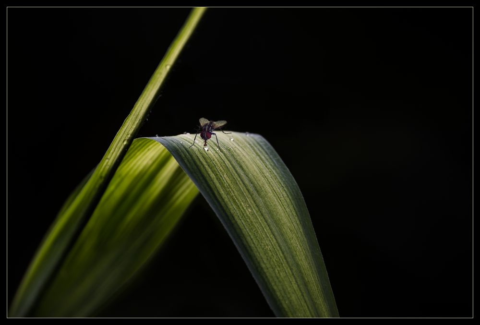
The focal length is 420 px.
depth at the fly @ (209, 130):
8 centimetres
